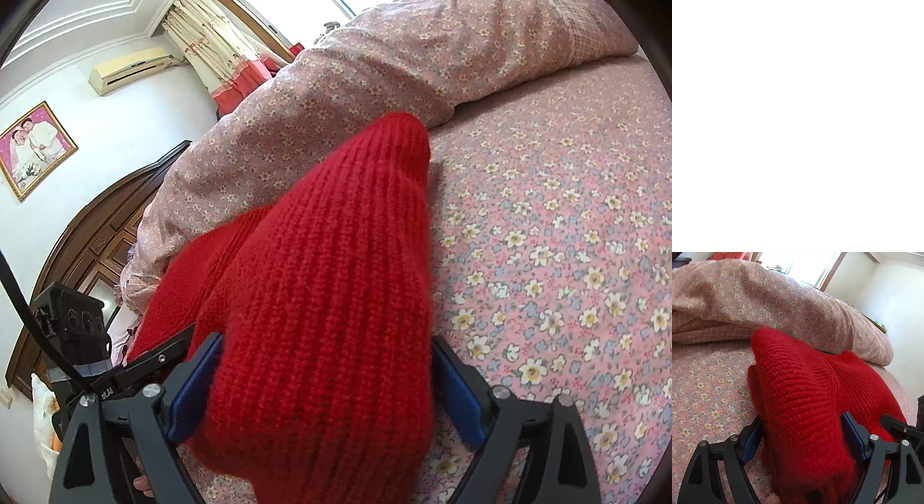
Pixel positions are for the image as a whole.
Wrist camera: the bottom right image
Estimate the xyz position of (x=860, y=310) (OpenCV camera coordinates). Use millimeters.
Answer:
(1240, -1373, 1893)

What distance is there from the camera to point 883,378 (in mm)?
400

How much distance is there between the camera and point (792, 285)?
0.610ft

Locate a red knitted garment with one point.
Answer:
[800,388]

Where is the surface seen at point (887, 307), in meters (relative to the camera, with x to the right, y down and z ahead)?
(1.478, -1.221, 1.317)

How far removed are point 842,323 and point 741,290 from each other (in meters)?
0.254

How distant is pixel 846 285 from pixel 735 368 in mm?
2762

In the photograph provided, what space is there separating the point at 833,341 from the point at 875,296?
2330 millimetres

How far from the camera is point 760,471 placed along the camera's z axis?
84 millimetres

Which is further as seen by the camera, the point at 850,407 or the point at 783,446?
the point at 850,407

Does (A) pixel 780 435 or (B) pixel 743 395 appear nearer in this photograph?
(A) pixel 780 435

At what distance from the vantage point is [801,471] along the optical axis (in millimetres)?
49

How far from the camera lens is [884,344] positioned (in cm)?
49.9

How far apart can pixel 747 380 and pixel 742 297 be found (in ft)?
0.471

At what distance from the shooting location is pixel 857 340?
33.9 cm

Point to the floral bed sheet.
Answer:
[697, 388]

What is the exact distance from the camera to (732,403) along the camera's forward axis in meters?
0.130

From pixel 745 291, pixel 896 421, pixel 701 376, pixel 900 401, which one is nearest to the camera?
pixel 896 421

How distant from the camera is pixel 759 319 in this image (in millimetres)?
185
